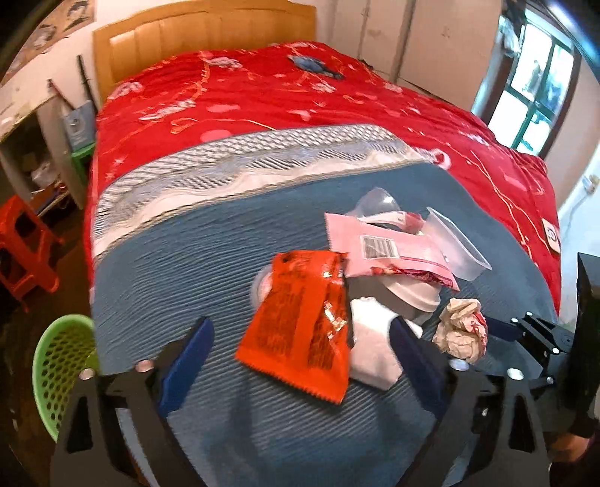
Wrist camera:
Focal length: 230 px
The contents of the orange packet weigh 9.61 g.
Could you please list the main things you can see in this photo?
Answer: I can see a bed with patterned bedding, several wrappers, clear plastic containers, crumpled paper, a stool, a basket, cabinets, a window and gripper jaws.
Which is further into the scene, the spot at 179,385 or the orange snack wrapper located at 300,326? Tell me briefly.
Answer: The orange snack wrapper located at 300,326 is farther.
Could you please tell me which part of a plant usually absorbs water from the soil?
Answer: The roots usually absorb water from the soil.
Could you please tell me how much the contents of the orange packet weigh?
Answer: The contents of the orange packet weigh 9.61 g.
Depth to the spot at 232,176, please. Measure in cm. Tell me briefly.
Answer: The spot at 232,176 sits about 31.8cm away.
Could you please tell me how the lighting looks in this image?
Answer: The room is fairly bright, with strong daylight at the window on the right and darker areas near the floor on the left.
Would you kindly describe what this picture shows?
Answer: It shows a bedroom seen from behind a dark gripper, with packets, plastic containers and crumpled paper gathered on a blue-grey surface in front of a bed.
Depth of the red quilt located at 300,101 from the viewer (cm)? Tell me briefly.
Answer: It's roughly 54.9cm from the lens.
